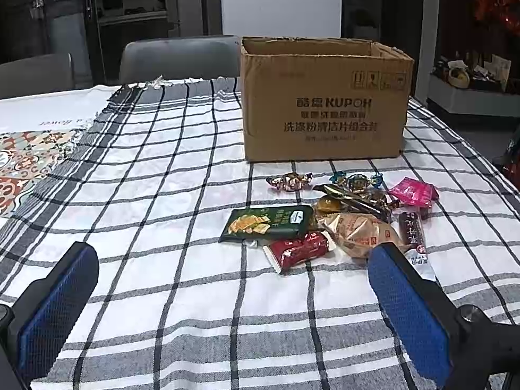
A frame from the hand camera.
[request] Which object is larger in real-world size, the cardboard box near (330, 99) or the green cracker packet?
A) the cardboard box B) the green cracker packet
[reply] A) the cardboard box
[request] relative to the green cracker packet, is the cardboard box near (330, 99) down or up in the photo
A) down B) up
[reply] B) up
